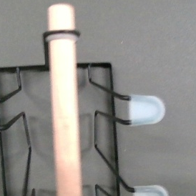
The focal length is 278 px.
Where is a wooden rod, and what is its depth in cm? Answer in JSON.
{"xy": [66, 154], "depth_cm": 15.4}
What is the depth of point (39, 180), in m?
0.33
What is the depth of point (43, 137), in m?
0.33
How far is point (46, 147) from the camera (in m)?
0.33
